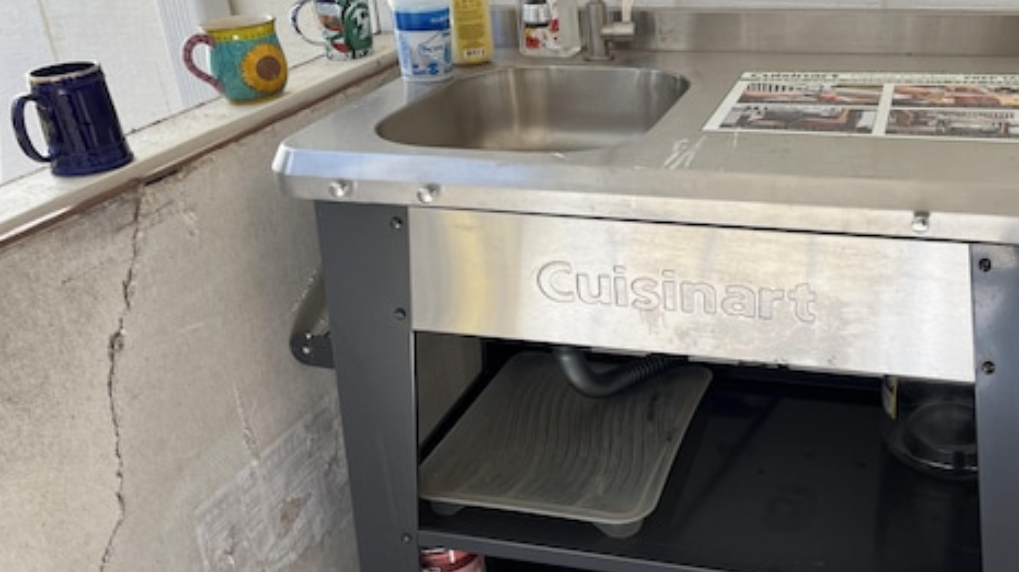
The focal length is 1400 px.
* **straight-line distance the blue mug seen at (71, 119) to the stainless steel countertop seen at (787, 163):** 0.71 metres
* **more distant of the spot at (818, 410) / the stainless steel countertop:** the spot at (818, 410)
* **camera-to-spot at (323, 540) distance:** 1.77 metres
